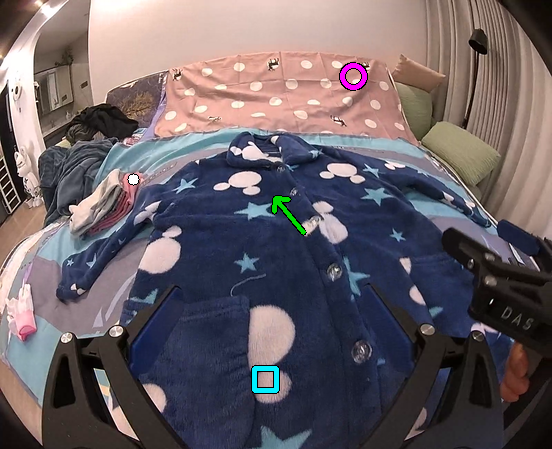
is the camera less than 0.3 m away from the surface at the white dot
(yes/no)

No.

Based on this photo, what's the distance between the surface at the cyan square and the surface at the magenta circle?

It comes to 1.419 m.

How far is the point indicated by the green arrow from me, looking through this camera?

Close to 0.325 m.

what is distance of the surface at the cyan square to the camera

Maybe 0.125 m.

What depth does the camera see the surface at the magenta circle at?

Looks like 0.994 m.

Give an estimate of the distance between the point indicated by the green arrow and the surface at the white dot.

roughly 0.554 m

